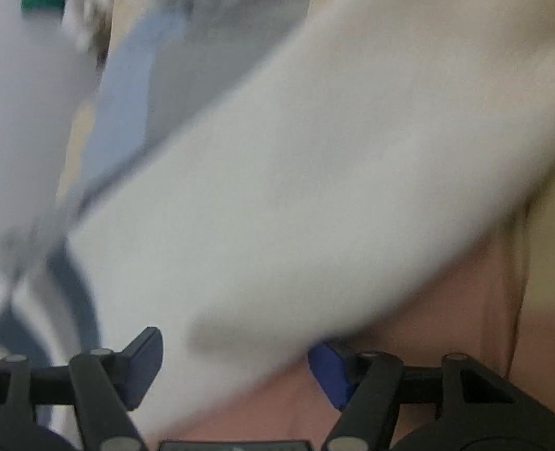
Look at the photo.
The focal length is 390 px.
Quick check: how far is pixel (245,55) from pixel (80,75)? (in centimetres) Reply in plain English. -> My estimate is 92.3 cm.
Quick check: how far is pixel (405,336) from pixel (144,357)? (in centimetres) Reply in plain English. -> My estimate is 8.7 cm.
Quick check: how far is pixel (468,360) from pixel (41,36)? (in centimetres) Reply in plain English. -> My estimate is 113.9 cm.
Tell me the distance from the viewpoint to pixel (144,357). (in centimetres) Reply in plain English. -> That's 10.7 cm.
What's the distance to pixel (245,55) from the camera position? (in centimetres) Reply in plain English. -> I'd say 23.2 cm.
